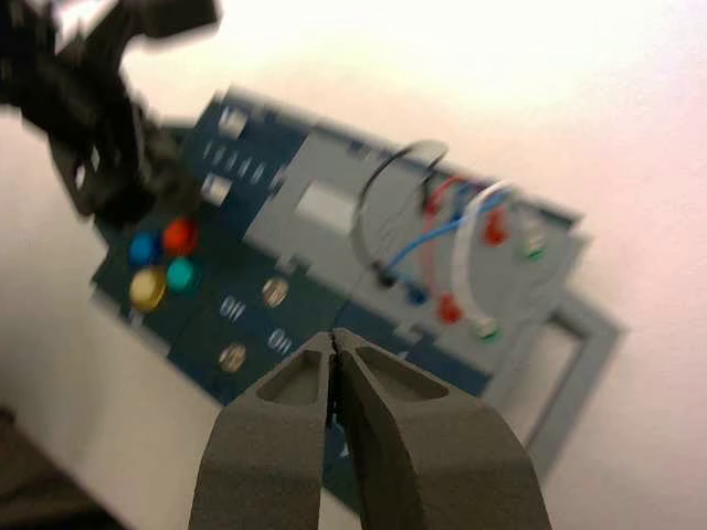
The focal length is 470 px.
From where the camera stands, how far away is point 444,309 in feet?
0.993

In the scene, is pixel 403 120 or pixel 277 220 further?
pixel 403 120

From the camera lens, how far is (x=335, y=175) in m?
0.357

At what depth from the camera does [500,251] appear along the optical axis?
1.009ft

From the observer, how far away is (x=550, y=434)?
0.887 feet

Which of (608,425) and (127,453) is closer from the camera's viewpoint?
(608,425)

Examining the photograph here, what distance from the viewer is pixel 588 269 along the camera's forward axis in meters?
0.365

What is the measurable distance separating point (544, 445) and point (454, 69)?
1.104 ft

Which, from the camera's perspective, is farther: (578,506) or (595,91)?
(595,91)

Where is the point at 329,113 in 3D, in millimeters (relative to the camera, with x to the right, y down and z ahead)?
(-25, -153, 471)

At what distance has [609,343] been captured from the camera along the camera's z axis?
28.3cm

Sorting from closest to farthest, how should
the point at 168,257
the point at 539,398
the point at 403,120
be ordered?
the point at 539,398 < the point at 168,257 < the point at 403,120

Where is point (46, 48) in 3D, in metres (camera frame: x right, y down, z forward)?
(-0.164, -0.117, 0.234)

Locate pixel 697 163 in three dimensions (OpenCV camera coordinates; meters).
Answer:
(0.252, -0.075, 0.371)

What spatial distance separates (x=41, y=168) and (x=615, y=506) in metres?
0.677

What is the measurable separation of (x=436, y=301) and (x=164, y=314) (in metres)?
0.207

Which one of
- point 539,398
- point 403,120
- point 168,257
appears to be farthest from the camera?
point 403,120

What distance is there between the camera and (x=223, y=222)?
1.207ft

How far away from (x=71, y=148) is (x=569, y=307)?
315 millimetres

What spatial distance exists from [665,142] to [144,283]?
41.8 cm

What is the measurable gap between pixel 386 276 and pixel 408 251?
2.3 cm

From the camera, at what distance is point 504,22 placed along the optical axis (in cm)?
45.2

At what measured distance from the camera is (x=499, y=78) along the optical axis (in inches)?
17.11
